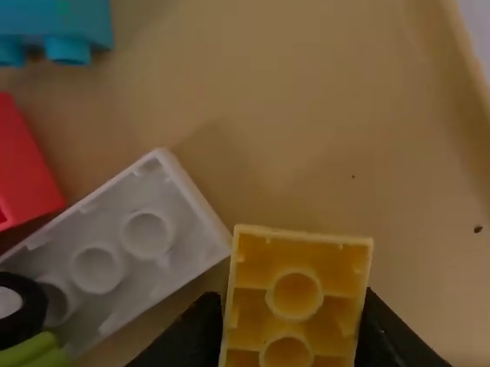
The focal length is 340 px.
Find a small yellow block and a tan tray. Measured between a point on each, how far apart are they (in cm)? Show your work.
Small yellow block: pixel (298, 255), depth ≈ 8.1 cm
Tan tray: pixel (348, 103), depth ≈ 9.5 cm
Offset across the image ≈ 4.2 cm
Depth offset = 9.5 − 8.1 = 1.4 cm
Total distance = √(offset across the image² + depth offset²) = √(4.2² + 1.4²) = 4.4 cm
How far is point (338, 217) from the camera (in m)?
0.10
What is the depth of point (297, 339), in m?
0.08
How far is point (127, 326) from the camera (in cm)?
10.3
